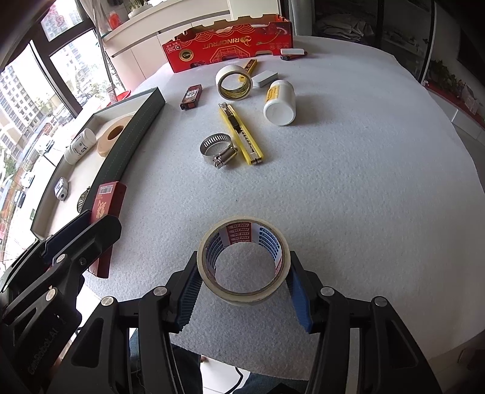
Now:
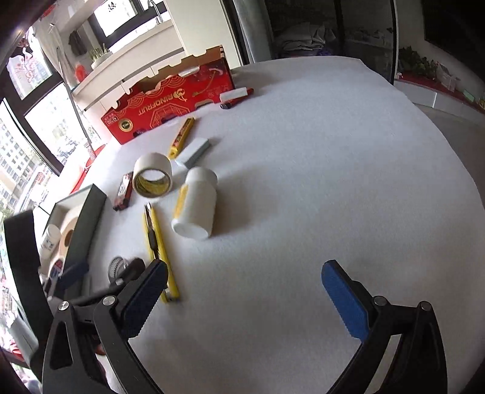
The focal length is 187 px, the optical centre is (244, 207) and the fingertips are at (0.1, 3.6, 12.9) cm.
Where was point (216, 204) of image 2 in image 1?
[295, 105]
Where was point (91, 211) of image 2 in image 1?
[150, 110]
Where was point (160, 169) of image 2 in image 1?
[248, 76]
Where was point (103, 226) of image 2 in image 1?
[163, 122]
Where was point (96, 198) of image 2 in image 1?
[157, 101]
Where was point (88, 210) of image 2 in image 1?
[148, 108]
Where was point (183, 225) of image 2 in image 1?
[279, 104]
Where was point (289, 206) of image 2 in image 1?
[347, 120]
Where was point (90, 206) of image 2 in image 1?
[150, 105]
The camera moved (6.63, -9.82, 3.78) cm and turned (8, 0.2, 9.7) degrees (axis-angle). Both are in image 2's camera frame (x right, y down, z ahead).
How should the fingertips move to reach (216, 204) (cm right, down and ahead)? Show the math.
Same point in image 1: (295, 105)
Lens distortion: too large to triangulate
Depth by eye ≈ 18.4 cm
Right of the camera = (x − centre x) × depth ÷ focal length = (216 − 244) × 18.4 ÷ 187 = -2.8 cm
Down from the camera = (y − centre y) × depth ÷ focal length = (204 − 207) × 18.4 ÷ 187 = -0.3 cm
From the fingertips = (right, down, depth) − fingertips = (-2.8, -0.3, 18.4) − (0.1, 3.6, 12.9) = (-2.9, -3.9, 5.5) cm
Between the fingers? no
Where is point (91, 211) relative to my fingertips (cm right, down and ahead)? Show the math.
Same point in image 1: (150, 110)
Lens distortion: too large to triangulate
Depth by eye ≈ 21.4 cm
Right of the camera ≈ -23.2 cm
Down from the camera ≈ 0.6 cm
From the fingertips = (right, down, depth) − fingertips = (-23.2, 0.6, 21.4) − (0.1, 3.6, 12.9) = (-23.3, -3.0, 8.5) cm
Between the fingers? no
